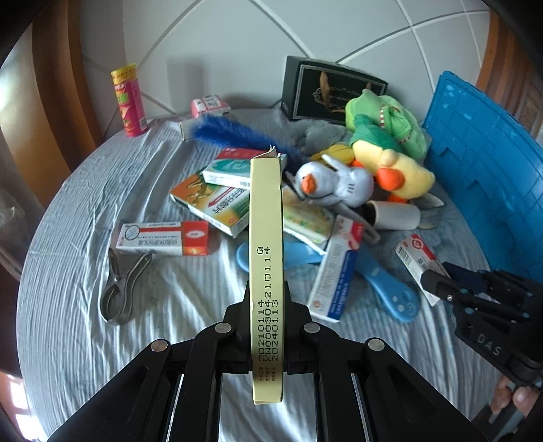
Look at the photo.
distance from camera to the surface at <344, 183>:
0.26 m
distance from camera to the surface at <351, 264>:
0.23 m
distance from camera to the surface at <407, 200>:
0.30 m
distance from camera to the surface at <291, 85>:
0.44 m
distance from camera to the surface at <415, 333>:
0.21 m
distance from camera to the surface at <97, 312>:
0.19 m
